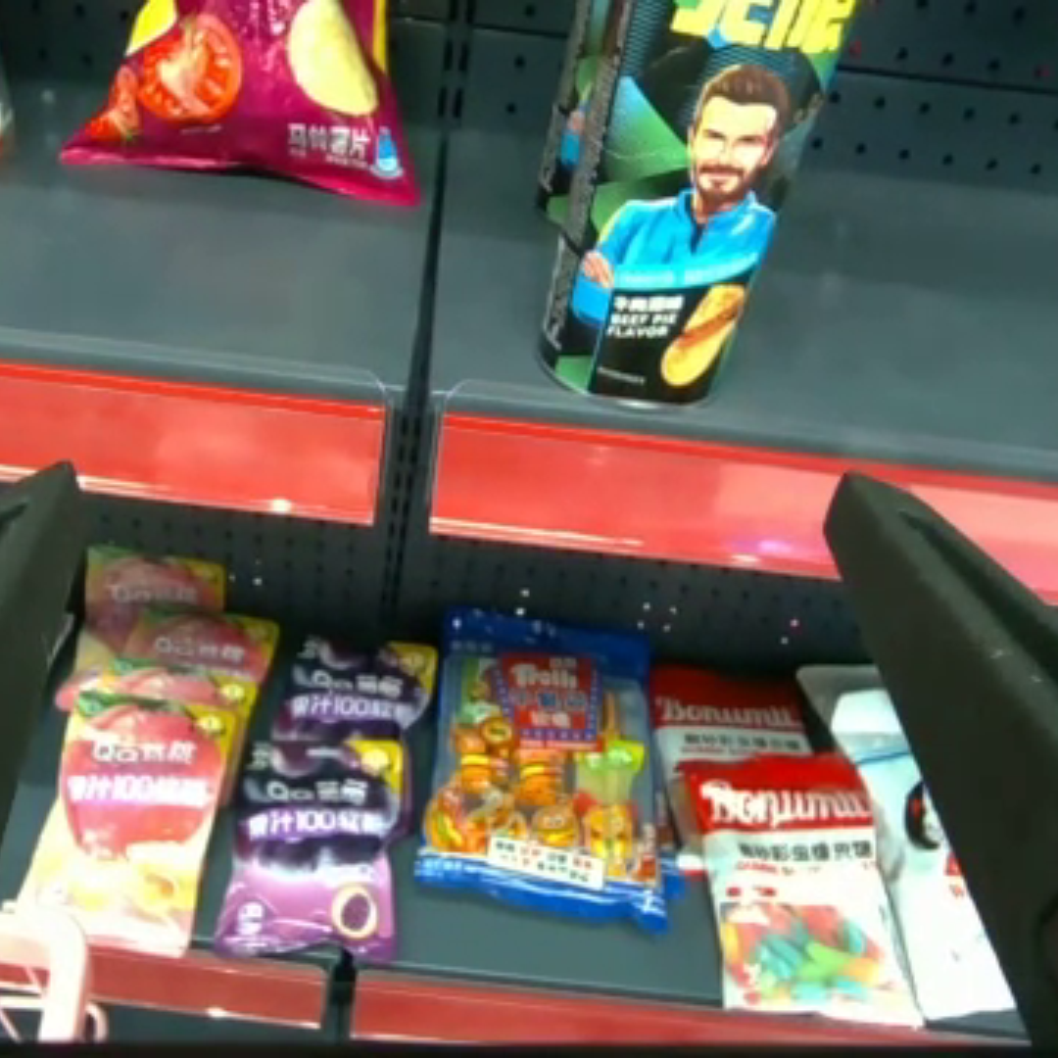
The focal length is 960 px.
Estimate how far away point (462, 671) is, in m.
0.710
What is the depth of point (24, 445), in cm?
31.7
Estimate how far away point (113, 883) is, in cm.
59.2
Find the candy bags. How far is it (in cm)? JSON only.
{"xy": [539, 768], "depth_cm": 65.9}
